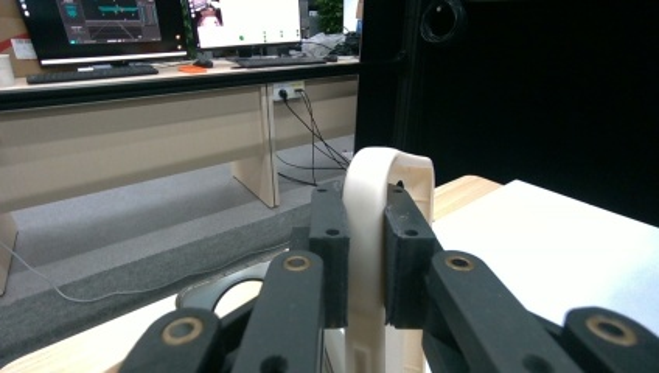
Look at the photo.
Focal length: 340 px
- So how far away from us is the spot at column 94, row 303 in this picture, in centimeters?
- 126.8 cm
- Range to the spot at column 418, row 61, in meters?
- 1.379 m
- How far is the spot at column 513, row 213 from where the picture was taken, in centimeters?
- 54.4 cm
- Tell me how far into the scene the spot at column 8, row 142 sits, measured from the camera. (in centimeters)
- 115.6 cm
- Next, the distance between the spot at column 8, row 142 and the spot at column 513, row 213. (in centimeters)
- 154.6 cm
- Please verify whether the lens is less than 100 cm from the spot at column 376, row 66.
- No
